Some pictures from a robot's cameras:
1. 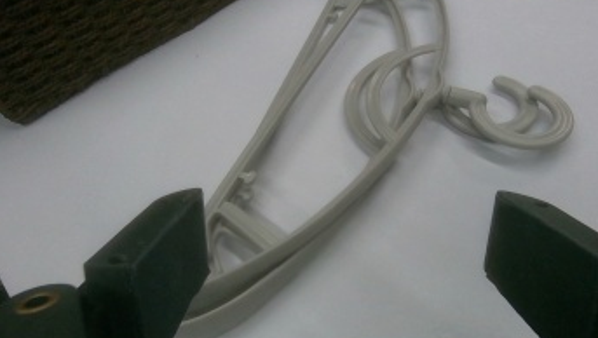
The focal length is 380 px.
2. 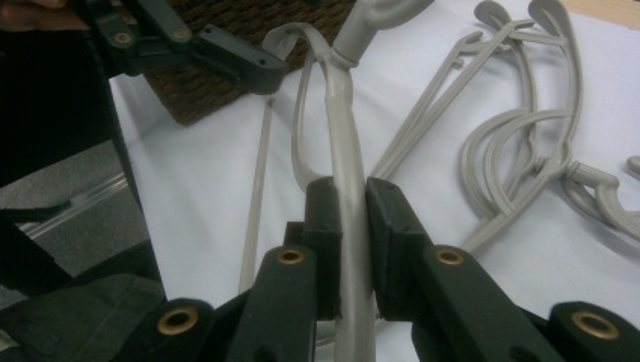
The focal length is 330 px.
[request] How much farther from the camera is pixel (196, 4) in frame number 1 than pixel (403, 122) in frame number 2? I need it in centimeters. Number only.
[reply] 10.2
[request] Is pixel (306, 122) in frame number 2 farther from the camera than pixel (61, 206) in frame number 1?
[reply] Yes
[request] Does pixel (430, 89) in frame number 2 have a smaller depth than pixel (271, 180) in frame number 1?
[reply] No
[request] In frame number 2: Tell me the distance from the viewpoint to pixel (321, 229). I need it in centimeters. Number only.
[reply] 7.0
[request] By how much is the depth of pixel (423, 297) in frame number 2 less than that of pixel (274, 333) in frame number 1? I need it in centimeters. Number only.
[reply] 12.9
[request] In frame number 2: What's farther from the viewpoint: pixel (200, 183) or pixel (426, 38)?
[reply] pixel (426, 38)
